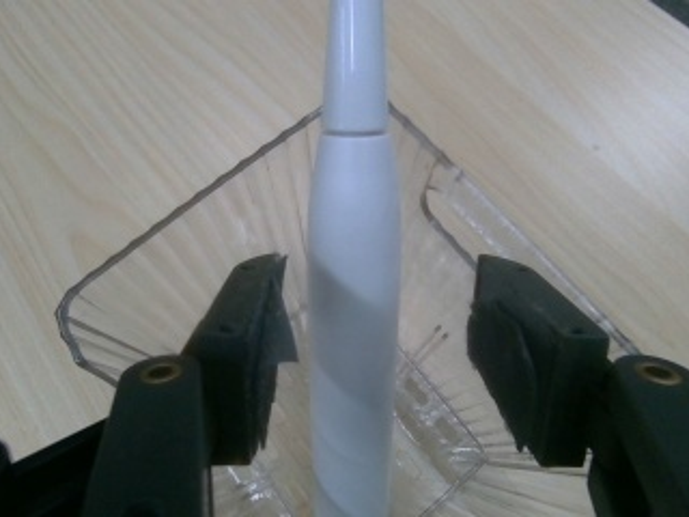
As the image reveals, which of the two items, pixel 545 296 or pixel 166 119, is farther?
pixel 166 119

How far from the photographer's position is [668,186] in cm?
24.6

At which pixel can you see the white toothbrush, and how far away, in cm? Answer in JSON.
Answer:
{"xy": [354, 281], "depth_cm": 11.2}

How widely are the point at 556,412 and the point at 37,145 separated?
0.272m

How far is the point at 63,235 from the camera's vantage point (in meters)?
0.224

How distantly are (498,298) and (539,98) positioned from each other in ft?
0.717

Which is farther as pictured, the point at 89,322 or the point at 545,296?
the point at 89,322

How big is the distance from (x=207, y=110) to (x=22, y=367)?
155 millimetres

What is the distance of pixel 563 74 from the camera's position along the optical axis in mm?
272

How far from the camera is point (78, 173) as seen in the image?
9.34 inches

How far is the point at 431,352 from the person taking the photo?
200 mm

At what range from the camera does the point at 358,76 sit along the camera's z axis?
8.3 cm

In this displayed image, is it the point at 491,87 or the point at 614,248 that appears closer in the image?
the point at 614,248

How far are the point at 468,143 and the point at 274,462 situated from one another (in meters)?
0.184

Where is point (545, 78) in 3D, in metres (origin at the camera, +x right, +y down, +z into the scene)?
(0.116, -0.104, 0.271)

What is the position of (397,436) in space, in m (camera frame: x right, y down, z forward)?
(0.022, 0.074, 0.195)

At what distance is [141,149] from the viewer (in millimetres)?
244

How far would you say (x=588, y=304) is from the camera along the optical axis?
0.698ft
